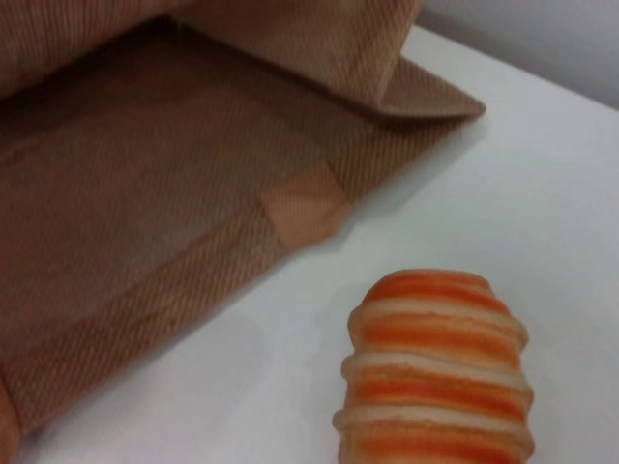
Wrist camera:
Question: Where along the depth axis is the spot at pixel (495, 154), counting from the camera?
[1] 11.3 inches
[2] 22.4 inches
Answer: [1] 11.3 inches

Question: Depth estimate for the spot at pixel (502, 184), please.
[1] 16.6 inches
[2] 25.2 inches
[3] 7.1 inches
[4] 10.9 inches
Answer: [4] 10.9 inches

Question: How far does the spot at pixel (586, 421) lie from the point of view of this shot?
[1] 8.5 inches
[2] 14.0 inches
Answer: [1] 8.5 inches

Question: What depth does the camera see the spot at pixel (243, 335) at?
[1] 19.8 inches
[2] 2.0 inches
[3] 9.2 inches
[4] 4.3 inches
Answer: [3] 9.2 inches

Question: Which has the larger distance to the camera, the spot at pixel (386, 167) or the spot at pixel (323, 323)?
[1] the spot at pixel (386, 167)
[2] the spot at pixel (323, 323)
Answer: [1] the spot at pixel (386, 167)

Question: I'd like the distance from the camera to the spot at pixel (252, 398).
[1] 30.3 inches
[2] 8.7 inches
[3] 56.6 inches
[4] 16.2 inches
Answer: [2] 8.7 inches

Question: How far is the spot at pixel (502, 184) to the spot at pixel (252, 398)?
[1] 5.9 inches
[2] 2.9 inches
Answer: [1] 5.9 inches

